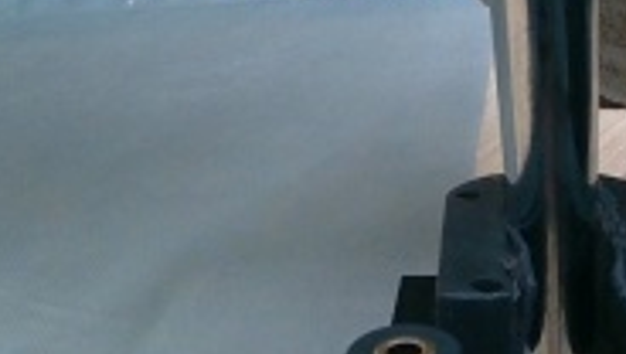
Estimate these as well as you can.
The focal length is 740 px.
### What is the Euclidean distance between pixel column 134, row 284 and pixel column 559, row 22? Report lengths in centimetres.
16.5 cm.

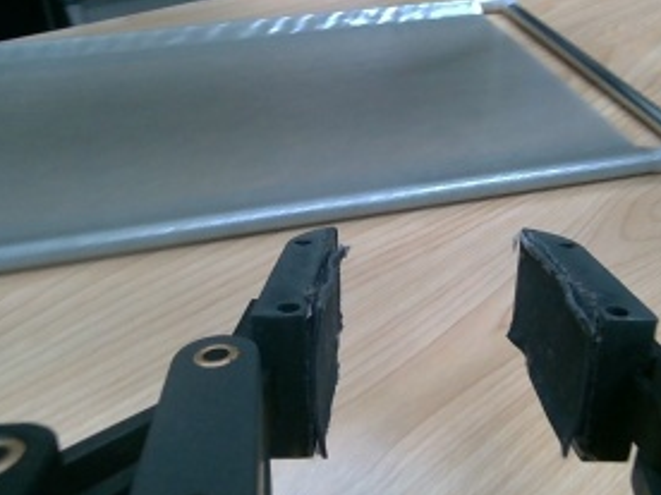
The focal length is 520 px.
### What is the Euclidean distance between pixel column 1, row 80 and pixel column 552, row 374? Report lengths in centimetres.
42.6 cm.

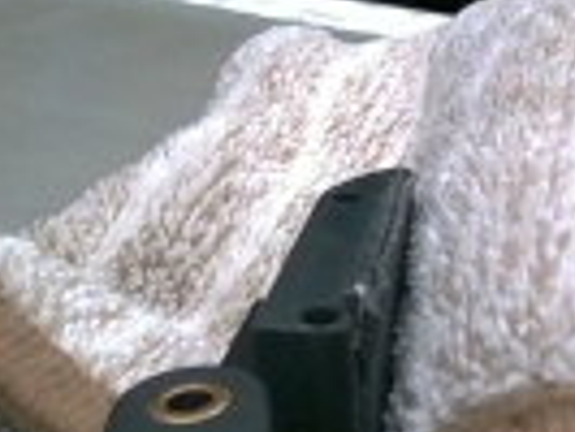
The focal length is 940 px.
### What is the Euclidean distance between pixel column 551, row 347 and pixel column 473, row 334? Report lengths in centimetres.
0.8 cm.

